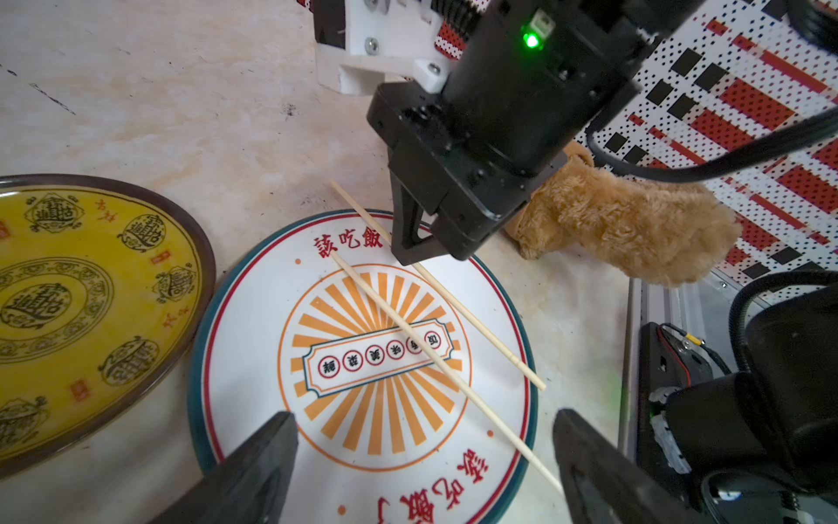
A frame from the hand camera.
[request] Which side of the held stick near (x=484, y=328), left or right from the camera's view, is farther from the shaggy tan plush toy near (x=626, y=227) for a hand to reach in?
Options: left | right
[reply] left
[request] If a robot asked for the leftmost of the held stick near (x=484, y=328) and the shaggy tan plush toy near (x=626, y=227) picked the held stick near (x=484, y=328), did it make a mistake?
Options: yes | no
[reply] no
